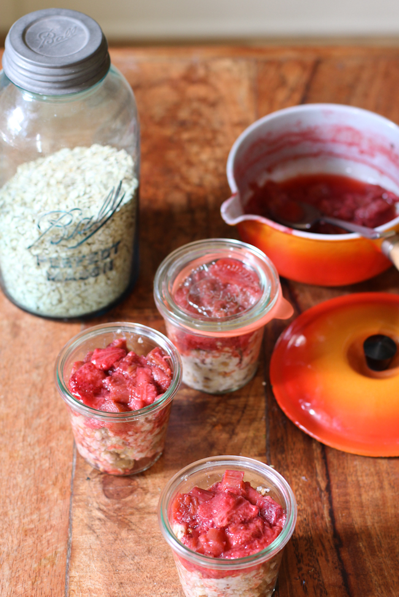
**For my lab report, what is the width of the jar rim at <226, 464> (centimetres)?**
My estimate is 8.8 centimetres.

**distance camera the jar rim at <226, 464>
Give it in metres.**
Approximately 0.609 metres.

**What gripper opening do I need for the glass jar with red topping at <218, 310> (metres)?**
Just about 0.100 metres.

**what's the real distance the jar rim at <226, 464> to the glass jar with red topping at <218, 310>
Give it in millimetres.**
They're about 120 millimetres apart.

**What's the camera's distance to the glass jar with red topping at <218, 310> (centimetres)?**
Approximately 67.2 centimetres.

